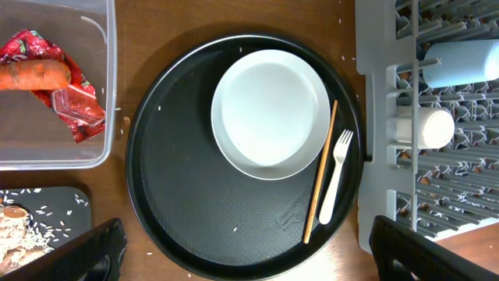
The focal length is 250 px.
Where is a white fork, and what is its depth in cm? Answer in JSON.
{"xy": [341, 145], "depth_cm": 42.1}
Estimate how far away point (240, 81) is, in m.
0.361
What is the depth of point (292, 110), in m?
0.393
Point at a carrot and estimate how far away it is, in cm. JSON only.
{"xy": [39, 74], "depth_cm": 26.4}
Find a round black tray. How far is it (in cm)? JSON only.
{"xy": [222, 219], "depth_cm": 37.1}
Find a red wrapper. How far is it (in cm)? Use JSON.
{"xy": [72, 101], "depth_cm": 29.2}
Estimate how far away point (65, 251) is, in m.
0.068
